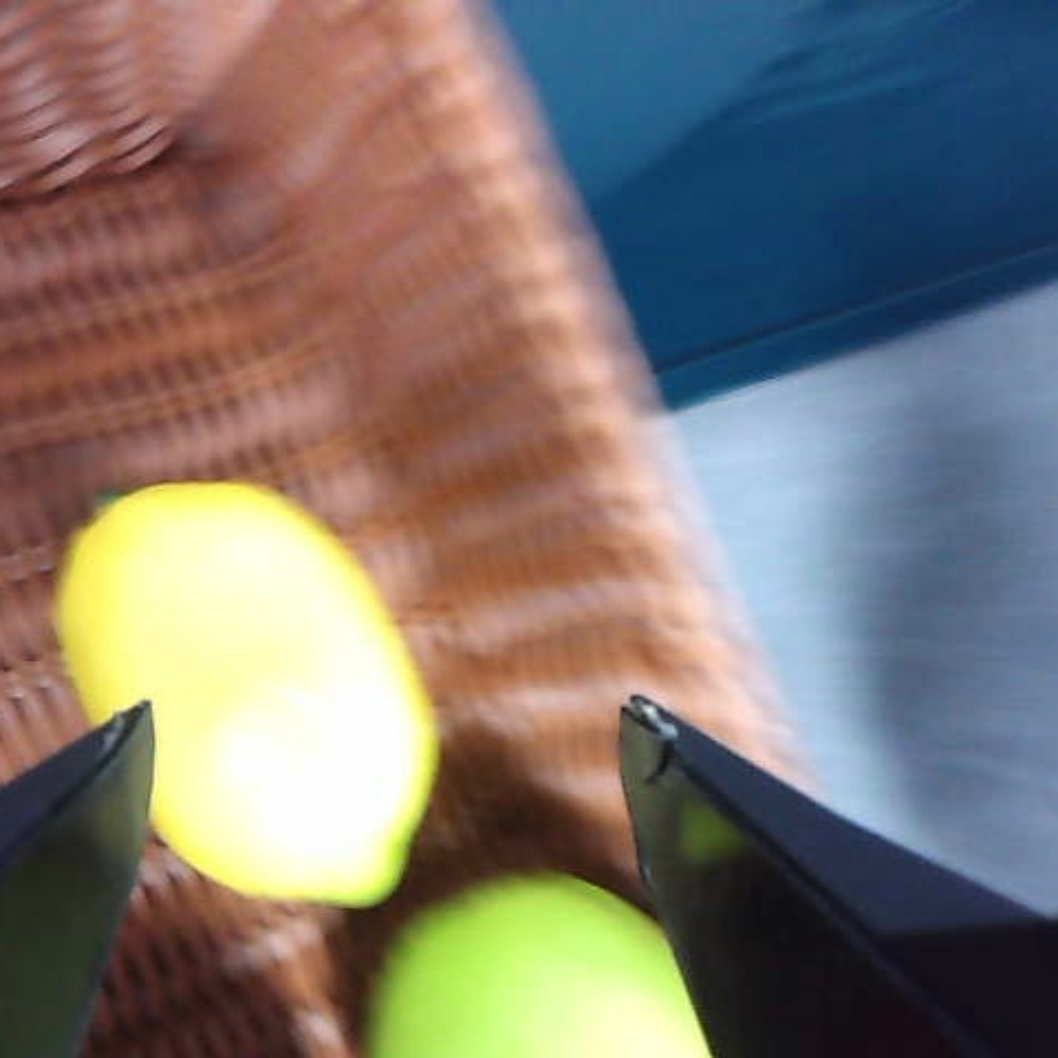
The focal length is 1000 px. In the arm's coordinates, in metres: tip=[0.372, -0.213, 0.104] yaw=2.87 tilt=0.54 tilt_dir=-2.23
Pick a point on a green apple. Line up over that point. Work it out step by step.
Green apple: at (541, 973)
Going straight down, the gripper lands at: (349, 720)
Error right in the picture ≈ 0.031 m
Error up in the picture ≈ -0.040 m
Picture right, in the arm's axes = (cos(yaw), sin(yaw)) = (cos(2.87), sin(2.87)) = (-0.963, 0.268)
Picture up, in the arm's axes = (-sin(yaw), cos(yaw)) = (-0.268, -0.963)
Move = error right × picture right + error up × picture up = 0.031 × (-0.963, 0.268) + (-0.040) × (-0.268, -0.963) = (-0.019, 0.047) m
Target = tip + move = (0.372, -0.213) + (-0.019, 0.047) = (0.353, -0.166) m
Length of the move = √((-0.019)² + 0.047²) = 0.051 m
Lined up to begin with (within 0.02 m)? 0.051 ≥ 0.02, so no
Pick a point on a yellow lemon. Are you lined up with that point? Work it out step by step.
Yellow lemon: at (252, 693)
Going straight down, the gripper lands at: (349, 720)
Error right in the picture ≈ -0.016 m
Error up in the picture ≈ 0.005 m
Picture right, in the arm's axes = (cos(yaw), sin(yaw)) = (cos(2.87), sin(2.87)) = (-0.963, 0.268)
Picture up, in the arm's axes = (-sin(yaw), cos(yaw)) = (-0.268, -0.963)
Move = error right × picture right + error up × picture up = -0.016 × (-0.963, 0.268) + 0.005 × (-0.268, -0.963) = (0.014, -0.009) m
Target = tip + move = (0.372, -0.213) + (0.014, -0.009) = (0.386, -0.222) m
Length of the move = √(0.014² + (-0.009)²) = 0.017 m
Lined up (within 0.02 m)? 0.017 < 0.02, so yes
